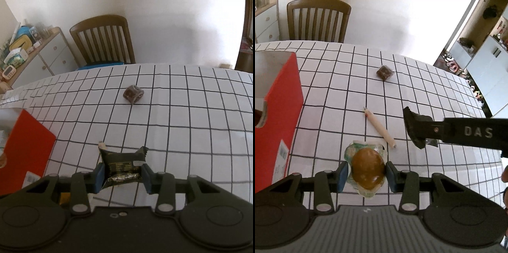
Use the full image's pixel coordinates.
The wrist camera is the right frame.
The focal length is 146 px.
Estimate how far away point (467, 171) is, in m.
0.24
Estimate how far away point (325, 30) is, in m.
0.74
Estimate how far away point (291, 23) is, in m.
0.66
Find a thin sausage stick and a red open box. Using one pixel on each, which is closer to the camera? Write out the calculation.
Thin sausage stick: at (379, 128), depth ≈ 23.9 cm
Red open box: at (277, 120), depth ≈ 13.8 cm
Compare the depths: 13.8 < 23.9
Answer: red open box
